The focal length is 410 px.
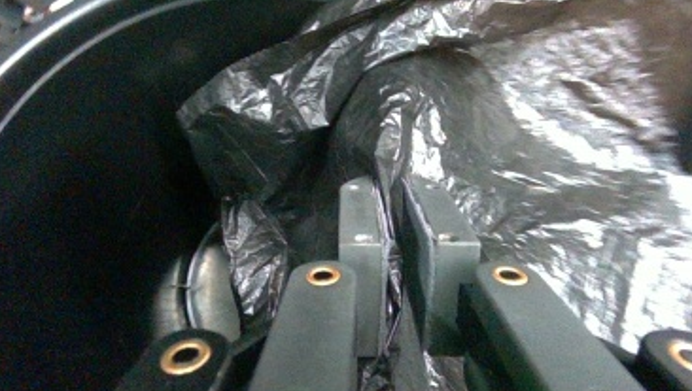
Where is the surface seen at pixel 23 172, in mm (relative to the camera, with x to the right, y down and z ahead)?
(-141, -10, 181)

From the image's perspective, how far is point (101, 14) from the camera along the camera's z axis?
0.174 meters

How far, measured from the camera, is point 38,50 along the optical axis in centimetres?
16.6

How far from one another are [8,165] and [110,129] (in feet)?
0.159

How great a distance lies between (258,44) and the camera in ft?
0.700

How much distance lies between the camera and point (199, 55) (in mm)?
210

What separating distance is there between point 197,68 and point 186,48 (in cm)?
1.4

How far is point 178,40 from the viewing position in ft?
0.655

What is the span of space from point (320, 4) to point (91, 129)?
0.128 m

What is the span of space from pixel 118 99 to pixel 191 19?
5.5cm

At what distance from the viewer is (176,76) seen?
0.215 metres

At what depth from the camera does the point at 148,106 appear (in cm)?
22.0

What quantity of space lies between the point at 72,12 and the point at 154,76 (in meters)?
0.045

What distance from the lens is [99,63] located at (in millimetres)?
187

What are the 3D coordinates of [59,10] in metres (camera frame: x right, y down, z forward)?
(-0.120, -0.077, 0.171)

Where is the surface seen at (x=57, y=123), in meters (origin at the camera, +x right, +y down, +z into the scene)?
(-0.131, -0.033, 0.187)

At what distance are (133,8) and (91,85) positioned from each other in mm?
42

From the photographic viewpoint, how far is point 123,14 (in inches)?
7.05
